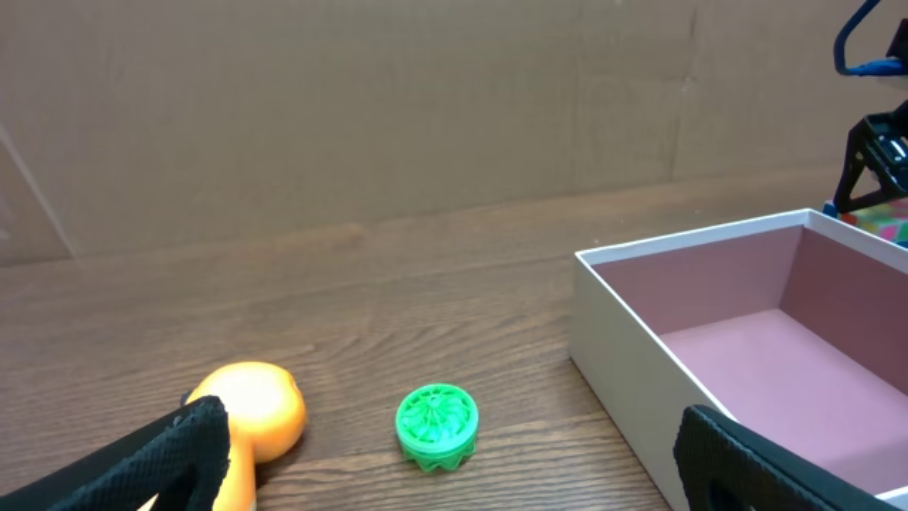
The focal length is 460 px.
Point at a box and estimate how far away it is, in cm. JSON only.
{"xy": [739, 318], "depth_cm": 37.3}
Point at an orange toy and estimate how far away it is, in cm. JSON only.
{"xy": [253, 385], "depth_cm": 27.2}
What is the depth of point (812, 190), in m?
0.576
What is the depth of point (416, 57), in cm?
51.3
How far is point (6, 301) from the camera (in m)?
0.495
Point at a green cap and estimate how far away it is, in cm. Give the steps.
Location: (436, 412)
Endpoints: (436, 383), (436, 466)
Span in the image = 466 − 383 = 83 px
Real span ≈ 5.2 cm
Depth = focal length × real span / span in the image = 460 × 5.2 / 83 = 28.8 cm
